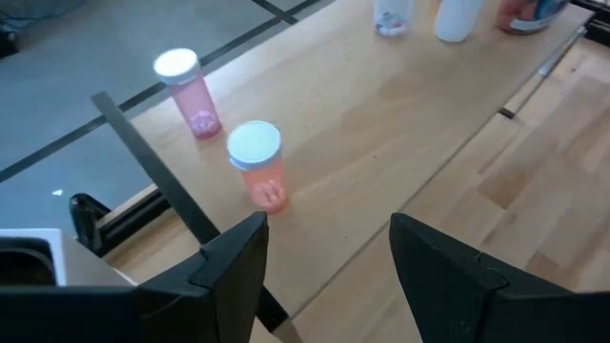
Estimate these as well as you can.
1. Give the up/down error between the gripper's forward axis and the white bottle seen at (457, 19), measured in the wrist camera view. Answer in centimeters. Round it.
On the wrist cam picture, the white bottle seen at (457, 19) is away from where the fingers aim, vertically, by 9 cm up.
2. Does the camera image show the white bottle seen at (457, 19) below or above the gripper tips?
In the camera image, the white bottle seen at (457, 19) is above the gripper tips.
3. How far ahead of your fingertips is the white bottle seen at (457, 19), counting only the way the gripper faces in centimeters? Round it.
Measured along the approach axis, the fingertips are short of the white bottle seen at (457, 19) by 20 cm.
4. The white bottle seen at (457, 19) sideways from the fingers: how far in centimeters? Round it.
Relative to the jaws, the side-to-side position of the white bottle seen at (457, 19) is 12 cm to the right.
